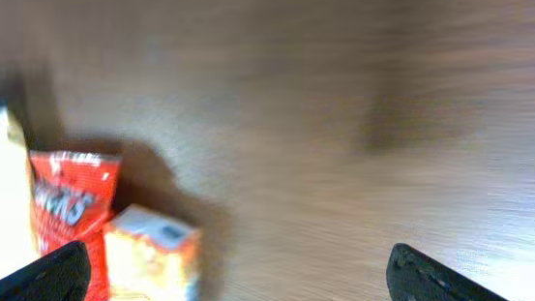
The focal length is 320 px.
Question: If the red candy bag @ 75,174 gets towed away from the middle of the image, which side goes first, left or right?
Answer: Left

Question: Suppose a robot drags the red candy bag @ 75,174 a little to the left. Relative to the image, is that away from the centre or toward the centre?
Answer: Away from the centre

